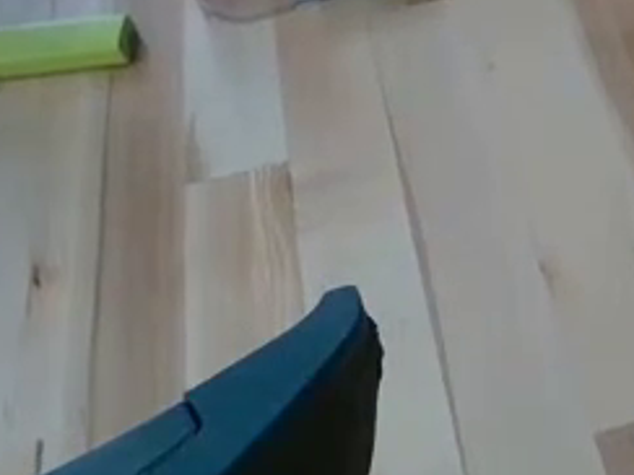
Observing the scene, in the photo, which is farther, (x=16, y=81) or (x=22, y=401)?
(x=16, y=81)

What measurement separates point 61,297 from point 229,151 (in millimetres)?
87

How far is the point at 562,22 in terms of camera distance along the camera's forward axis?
14.62 inches

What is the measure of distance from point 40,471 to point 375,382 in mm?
239

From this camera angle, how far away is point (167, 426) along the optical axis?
0.07 metres

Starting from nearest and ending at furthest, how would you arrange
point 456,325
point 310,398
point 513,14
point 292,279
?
point 310,398 → point 456,325 → point 292,279 → point 513,14

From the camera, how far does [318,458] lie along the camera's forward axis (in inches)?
3.29

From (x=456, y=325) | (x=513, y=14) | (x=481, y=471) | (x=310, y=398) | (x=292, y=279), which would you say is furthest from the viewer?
(x=513, y=14)

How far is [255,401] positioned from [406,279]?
24.1 cm

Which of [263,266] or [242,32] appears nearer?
[263,266]

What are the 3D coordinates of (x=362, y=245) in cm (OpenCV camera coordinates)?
(1.9, 0.3, 32.9)

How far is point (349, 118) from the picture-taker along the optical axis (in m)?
0.37

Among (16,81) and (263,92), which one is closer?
(263,92)

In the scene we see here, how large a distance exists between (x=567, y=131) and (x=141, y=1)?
0.767 ft

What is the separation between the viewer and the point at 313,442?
3.21 inches

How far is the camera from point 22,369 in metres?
0.34

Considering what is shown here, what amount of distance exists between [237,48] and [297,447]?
354 millimetres

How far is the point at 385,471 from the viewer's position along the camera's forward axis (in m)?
0.28

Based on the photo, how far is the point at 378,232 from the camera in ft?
1.09

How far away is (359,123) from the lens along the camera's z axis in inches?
14.43

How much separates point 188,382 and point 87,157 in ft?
0.42

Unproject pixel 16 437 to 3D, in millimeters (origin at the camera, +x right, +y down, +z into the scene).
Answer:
(-99, 68, 322)

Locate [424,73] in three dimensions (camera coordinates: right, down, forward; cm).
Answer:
(4.8, -7.3, 37.4)
